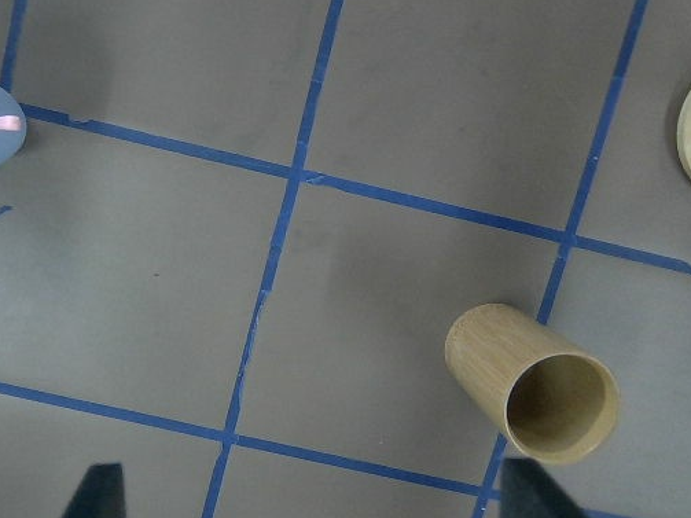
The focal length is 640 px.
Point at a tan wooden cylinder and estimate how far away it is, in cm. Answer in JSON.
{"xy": [550, 396], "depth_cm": 47.7}
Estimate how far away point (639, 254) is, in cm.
53.6
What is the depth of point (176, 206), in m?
0.527
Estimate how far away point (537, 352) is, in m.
0.419
